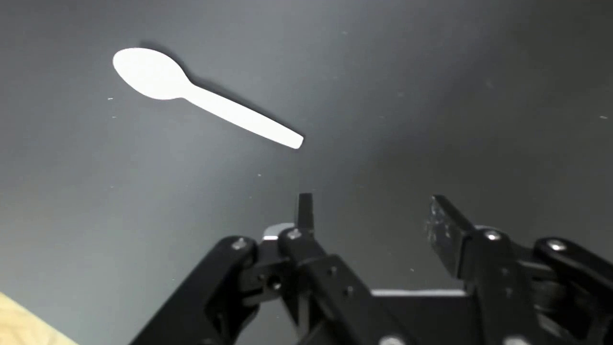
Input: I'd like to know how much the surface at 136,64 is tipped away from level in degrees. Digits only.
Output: 1
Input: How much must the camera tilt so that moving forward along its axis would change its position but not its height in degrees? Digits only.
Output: 61
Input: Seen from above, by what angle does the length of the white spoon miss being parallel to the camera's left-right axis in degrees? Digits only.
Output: 16
